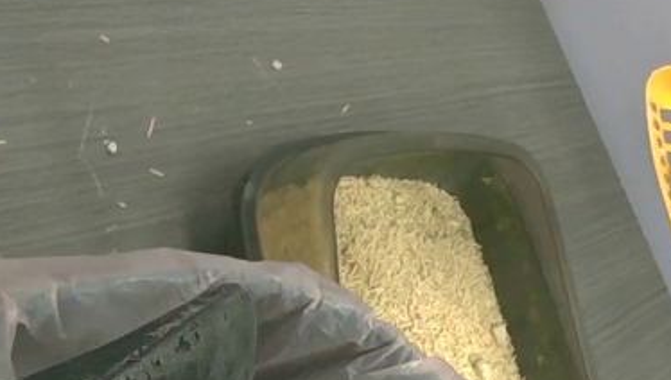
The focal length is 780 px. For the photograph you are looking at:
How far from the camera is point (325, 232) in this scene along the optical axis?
45.8 cm

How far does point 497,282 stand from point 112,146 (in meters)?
0.311

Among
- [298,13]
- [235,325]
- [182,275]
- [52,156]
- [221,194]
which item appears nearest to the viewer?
[235,325]

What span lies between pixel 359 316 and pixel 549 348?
398 millimetres

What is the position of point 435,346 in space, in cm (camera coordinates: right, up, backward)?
(7.5, -11.7, -57.2)

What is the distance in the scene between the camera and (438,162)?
60.3cm

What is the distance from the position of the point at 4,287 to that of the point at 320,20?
501 millimetres

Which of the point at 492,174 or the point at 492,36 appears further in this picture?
the point at 492,36

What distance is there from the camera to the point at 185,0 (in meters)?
0.606

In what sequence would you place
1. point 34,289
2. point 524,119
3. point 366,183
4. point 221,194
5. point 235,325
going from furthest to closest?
point 524,119, point 366,183, point 221,194, point 34,289, point 235,325

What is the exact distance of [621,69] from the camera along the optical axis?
2.773 feet

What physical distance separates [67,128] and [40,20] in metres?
0.075

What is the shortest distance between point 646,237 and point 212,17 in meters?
0.517

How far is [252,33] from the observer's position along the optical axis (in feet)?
2.057

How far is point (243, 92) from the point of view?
600 millimetres

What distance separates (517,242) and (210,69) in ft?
0.887

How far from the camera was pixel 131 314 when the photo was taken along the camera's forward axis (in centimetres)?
22.3

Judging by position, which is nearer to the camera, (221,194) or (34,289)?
(34,289)

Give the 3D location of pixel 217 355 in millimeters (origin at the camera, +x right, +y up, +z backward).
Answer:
(-19, -28, -136)

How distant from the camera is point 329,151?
47.7 centimetres

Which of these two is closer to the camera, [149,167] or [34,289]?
[34,289]

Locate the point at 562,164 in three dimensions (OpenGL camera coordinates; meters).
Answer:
(0.237, 0.028, -0.786)

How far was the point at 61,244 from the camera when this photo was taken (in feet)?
1.598
